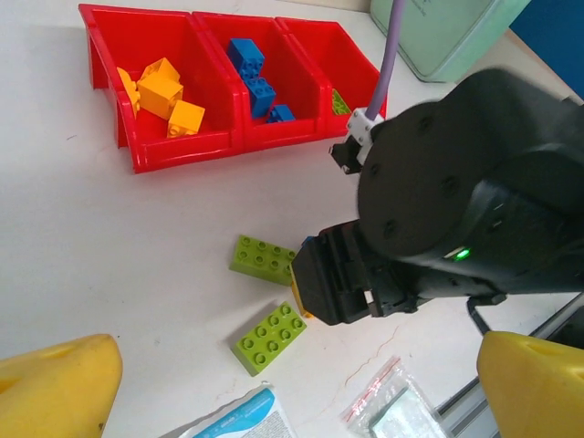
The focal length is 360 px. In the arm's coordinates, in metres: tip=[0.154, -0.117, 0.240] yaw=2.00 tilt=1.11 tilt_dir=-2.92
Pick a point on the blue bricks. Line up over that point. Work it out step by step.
Blue bricks: pixel (251, 73)
Going straight down, the gripper lands at: (182, 429)
Offset right in the picture ≈ 0.012 m
Offset up in the picture ≈ 0.386 m
Picture right, in the arm's axes = (cos(yaw), sin(yaw)) = (cos(2.00), sin(2.00)) = (-0.416, 0.909)
Picture up, in the arm's axes = (-sin(yaw), cos(yaw)) = (-0.909, -0.416)
Move = offset right × picture right + offset up × picture up = 0.012 × (-0.416, 0.909) + 0.386 × (-0.909, -0.416) = (-0.356, -0.150) m
New position = tip + move = (0.154, -0.117) + (-0.356, -0.150) = (-0.202, -0.267) m
Length of the move = √((-0.356)² + (-0.150)²) = 0.386 m
Lined up already (within 0.02 m)? 0.386 ≥ 0.02, so no
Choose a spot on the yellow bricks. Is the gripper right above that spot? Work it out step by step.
Yellow bricks: pixel (162, 91)
Going straight down, the gripper lands at: (182, 429)
Offset right in the picture ≈ -0.082 m
Offset up in the picture ≈ 0.320 m
Picture right, in the arm's axes = (cos(yaw), sin(yaw)) = (cos(2.00), sin(2.00)) = (-0.416, 0.909)
Picture up, in the arm's axes = (-sin(yaw), cos(yaw)) = (-0.909, -0.416)
Move = offset right × picture right + offset up × picture up = -0.082 × (-0.416, 0.909) + 0.320 × (-0.909, -0.416) = (-0.257, -0.208) m
New position = tip + move = (0.154, -0.117) + (-0.257, -0.208) = (-0.103, -0.325) m
Length of the move = √((-0.257)² + (-0.208)²) = 0.331 m
Lined up (within 0.02 m)? 0.331 ≥ 0.02, so no
